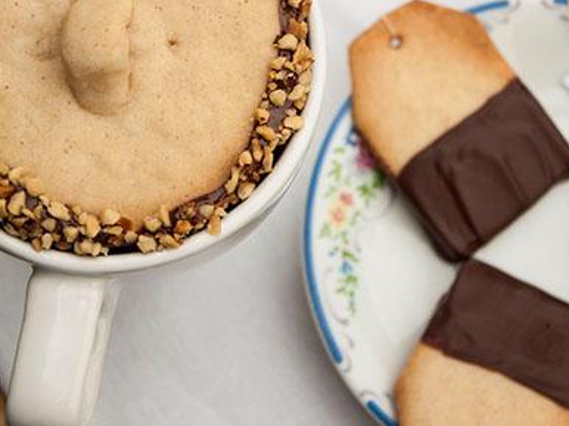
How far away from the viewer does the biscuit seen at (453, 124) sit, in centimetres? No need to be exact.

47 centimeters

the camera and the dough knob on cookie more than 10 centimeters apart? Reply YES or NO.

YES

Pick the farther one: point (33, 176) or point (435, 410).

point (435, 410)

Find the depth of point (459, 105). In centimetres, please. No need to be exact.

48 centimeters

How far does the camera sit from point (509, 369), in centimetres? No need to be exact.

47 centimeters

